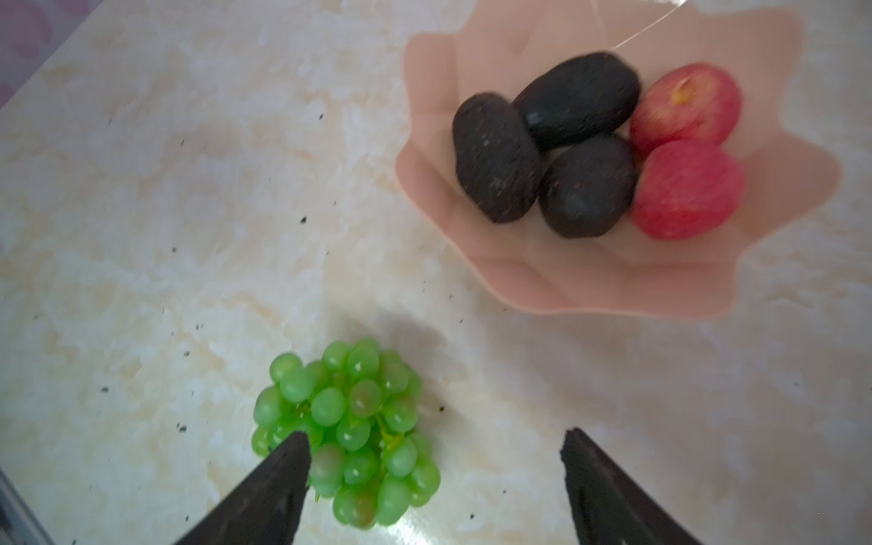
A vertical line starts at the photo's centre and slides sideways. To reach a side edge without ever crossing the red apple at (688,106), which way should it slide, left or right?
left
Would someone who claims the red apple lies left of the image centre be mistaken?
yes
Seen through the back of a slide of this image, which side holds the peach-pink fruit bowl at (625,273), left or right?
left
